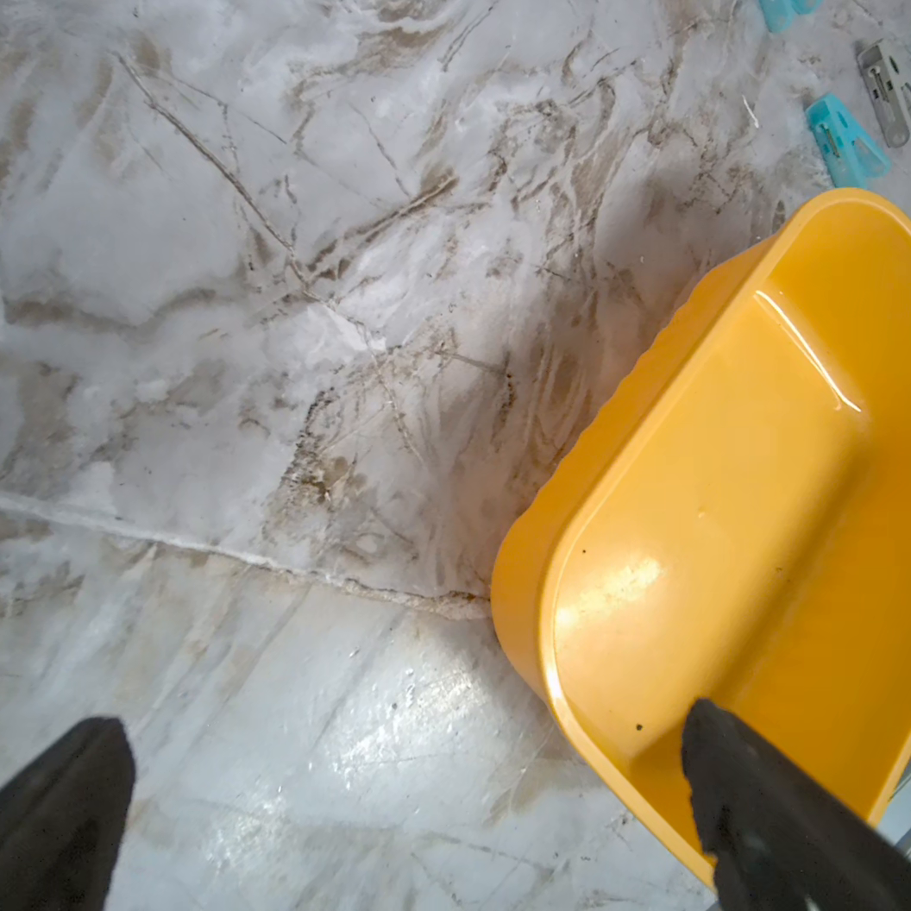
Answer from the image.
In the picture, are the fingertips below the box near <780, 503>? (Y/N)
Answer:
Y
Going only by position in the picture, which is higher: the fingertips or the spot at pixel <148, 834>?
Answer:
the fingertips
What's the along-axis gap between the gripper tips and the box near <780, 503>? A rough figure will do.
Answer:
18cm
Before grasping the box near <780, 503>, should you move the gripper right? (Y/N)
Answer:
Y
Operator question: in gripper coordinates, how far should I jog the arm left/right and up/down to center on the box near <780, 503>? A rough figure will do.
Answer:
19cm right / 8cm down
